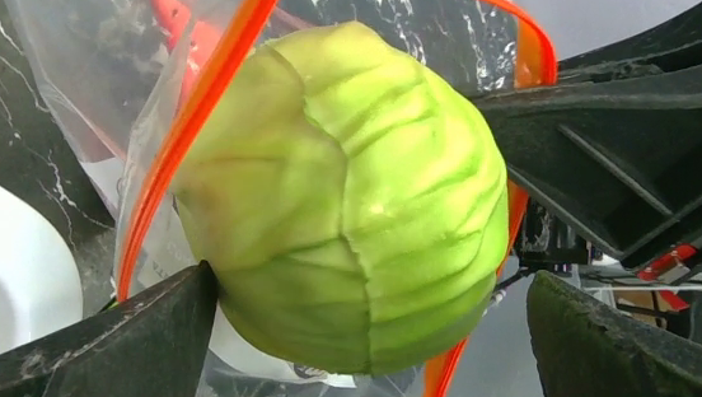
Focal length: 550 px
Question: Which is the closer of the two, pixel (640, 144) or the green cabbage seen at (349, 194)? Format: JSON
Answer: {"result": "green cabbage seen at (349, 194)"}

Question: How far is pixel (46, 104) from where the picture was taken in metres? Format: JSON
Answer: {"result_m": 0.321}

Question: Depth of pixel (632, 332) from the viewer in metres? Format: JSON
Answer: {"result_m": 0.091}

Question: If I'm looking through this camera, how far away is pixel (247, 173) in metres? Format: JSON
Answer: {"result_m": 0.130}

